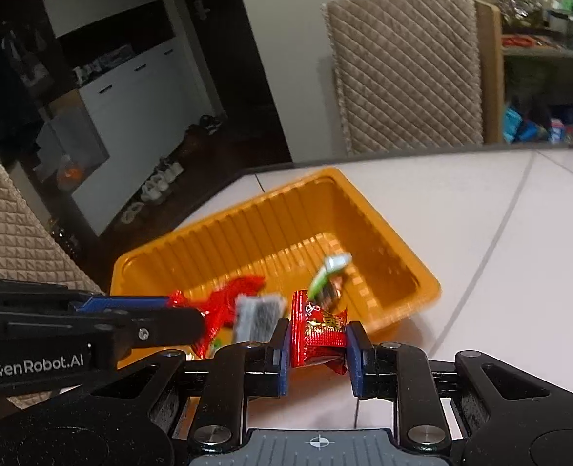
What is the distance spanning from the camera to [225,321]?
0.343 metres

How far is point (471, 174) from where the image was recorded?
17.13 inches

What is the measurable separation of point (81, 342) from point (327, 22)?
105.3cm

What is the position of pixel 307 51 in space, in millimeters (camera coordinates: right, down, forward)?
(64, -659, 1214)

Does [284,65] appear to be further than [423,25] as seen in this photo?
Yes

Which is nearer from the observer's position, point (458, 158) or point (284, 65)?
point (458, 158)

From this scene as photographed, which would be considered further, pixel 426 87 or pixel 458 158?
pixel 426 87

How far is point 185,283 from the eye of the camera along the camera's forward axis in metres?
0.408

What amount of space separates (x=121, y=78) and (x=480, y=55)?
86.80 inches

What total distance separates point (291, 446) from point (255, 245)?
358 millimetres

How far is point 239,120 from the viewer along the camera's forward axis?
3025 mm

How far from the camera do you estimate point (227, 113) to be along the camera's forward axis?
3.210 metres

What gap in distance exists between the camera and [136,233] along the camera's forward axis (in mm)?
2115

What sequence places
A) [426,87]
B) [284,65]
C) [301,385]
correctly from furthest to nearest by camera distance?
[284,65], [426,87], [301,385]

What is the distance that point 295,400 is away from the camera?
276 mm

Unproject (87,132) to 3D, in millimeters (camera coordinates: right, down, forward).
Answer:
(-1245, -621, 1973)

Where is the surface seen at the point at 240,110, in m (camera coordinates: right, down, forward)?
(-0.425, -1.096, 3.137)

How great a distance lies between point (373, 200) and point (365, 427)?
0.933 feet

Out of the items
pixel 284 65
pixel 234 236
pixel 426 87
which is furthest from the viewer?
pixel 284 65

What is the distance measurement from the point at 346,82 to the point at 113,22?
2.062 meters

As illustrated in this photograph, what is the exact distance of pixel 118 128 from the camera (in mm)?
2182

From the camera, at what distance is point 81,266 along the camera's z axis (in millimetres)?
2005

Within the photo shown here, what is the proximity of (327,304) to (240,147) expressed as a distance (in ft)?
7.785
